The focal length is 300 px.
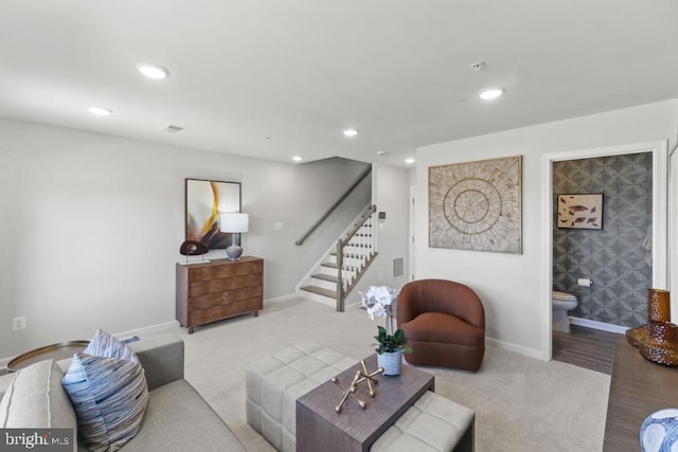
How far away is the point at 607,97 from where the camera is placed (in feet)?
7.74

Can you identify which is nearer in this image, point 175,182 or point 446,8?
point 446,8

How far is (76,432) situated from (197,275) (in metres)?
2.68

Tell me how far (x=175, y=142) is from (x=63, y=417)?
132 inches

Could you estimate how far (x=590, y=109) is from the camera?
2613mm

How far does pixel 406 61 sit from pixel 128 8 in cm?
145

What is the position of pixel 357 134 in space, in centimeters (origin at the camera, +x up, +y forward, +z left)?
(104, 344, -21)

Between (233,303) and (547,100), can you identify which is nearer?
(547,100)

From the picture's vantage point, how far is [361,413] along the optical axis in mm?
1431

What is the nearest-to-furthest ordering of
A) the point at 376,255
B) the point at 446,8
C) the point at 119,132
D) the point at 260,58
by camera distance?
the point at 446,8 → the point at 260,58 → the point at 119,132 → the point at 376,255

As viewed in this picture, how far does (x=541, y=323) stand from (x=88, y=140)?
17.1ft

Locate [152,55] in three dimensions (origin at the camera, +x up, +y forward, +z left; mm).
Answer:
(1002, 1767, 1099)

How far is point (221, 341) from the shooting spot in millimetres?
3484

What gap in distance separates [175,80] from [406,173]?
4344 mm

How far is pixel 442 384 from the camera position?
2543 mm

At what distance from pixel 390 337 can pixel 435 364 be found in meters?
1.36

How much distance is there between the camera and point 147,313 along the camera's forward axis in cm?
379

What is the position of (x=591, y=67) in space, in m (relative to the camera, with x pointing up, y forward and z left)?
(1.00, 1.89, -1.59)

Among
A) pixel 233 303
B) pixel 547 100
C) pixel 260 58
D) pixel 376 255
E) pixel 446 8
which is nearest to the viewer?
pixel 446 8

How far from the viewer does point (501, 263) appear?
3.31m

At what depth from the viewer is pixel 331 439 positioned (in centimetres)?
136

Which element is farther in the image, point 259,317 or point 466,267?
point 259,317

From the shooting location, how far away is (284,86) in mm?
2170
